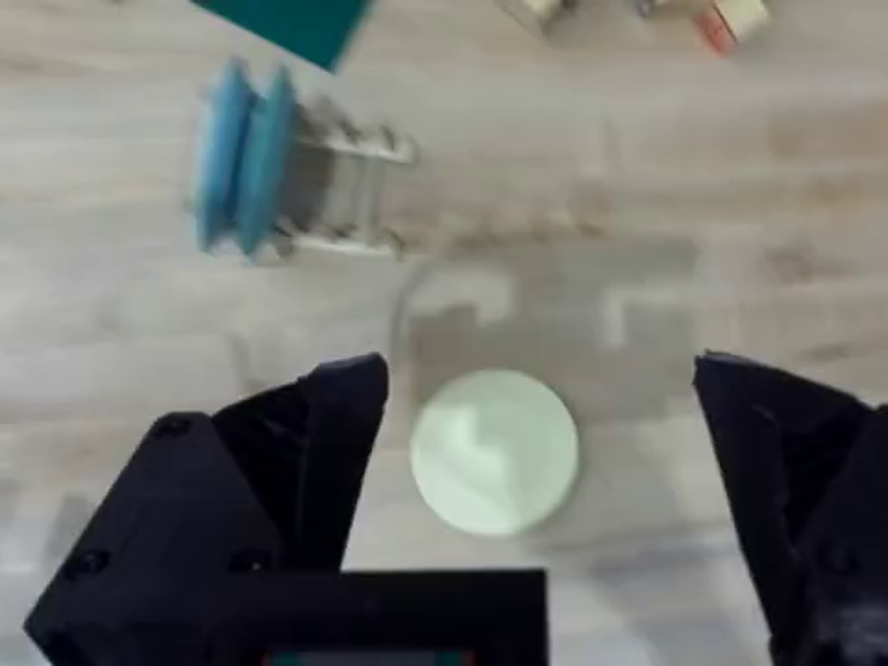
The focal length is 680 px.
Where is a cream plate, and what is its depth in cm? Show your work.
Pixel: (494, 454)
Opposite edges: (409, 453), (579, 453)
Size in pixels = 579 − 409 = 170 px
Real size ≈ 11.8 cm
Distance from the camera = focal length × real size / size in pixels = 680 × 11.8 / 170 = 47.2 cm
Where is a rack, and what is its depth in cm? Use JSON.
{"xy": [345, 185], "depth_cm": 46.2}
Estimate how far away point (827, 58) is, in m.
0.510
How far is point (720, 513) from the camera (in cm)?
49.6
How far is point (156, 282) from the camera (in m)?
0.447
